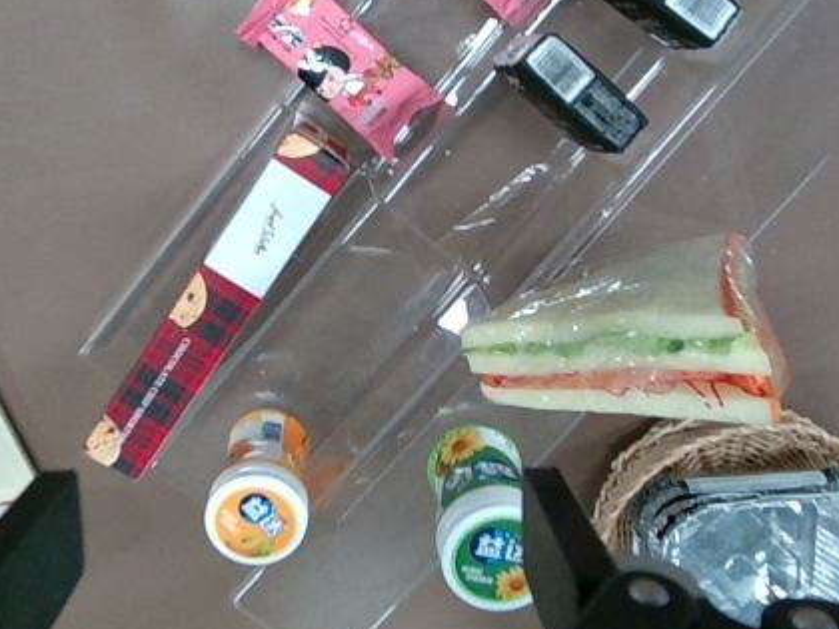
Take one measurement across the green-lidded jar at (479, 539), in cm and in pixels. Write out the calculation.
True span ≈ 9.2 cm
Endpoints: (472, 424), (484, 609)
Apparent span = √((484 − 472)² + (609 − 424)²) = 185 px
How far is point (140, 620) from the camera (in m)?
0.621
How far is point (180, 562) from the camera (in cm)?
60.9
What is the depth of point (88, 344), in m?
0.570
